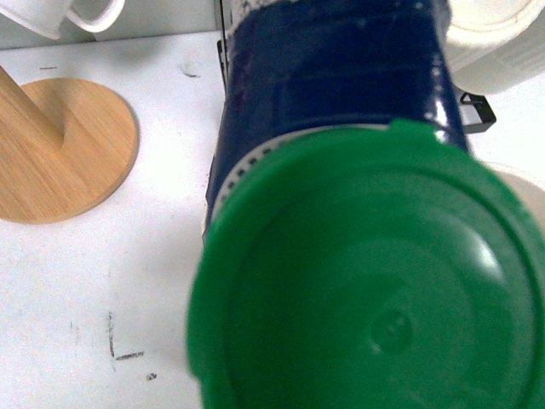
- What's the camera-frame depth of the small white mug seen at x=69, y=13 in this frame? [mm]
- Depth: 184 millimetres.
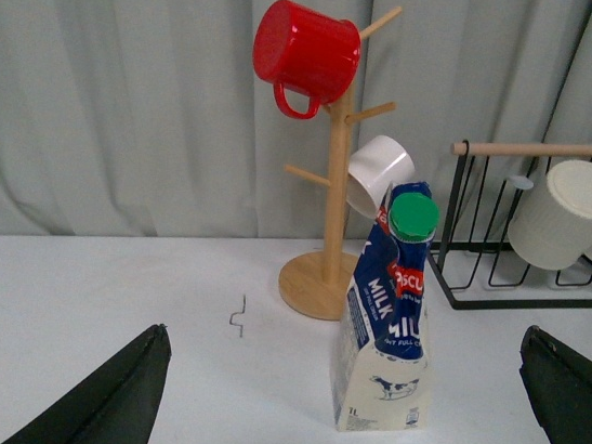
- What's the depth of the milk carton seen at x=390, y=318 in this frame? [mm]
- Depth: 298 millimetres.
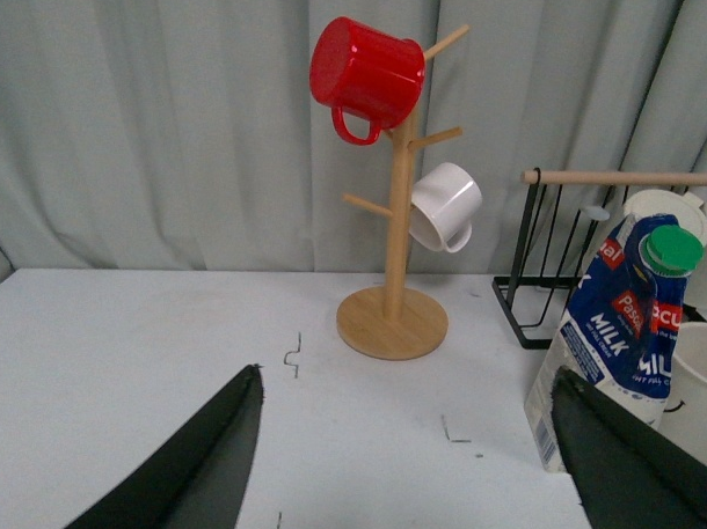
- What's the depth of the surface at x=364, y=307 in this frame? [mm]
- Depth: 536 millimetres.
